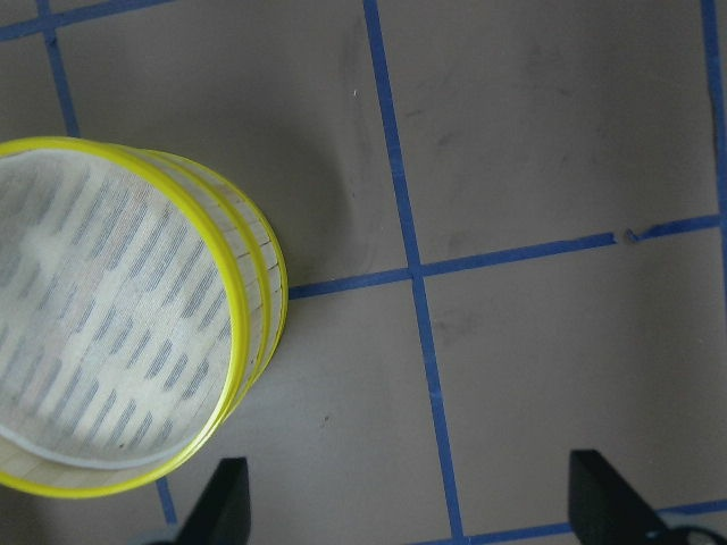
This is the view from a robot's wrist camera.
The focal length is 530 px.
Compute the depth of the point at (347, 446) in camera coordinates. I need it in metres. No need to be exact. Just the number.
0.44
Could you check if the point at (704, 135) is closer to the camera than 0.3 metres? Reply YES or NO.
NO.
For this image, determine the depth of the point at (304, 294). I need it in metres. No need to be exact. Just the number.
0.42
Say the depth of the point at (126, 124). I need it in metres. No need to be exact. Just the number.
0.41
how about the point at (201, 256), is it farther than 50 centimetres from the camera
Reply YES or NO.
NO.
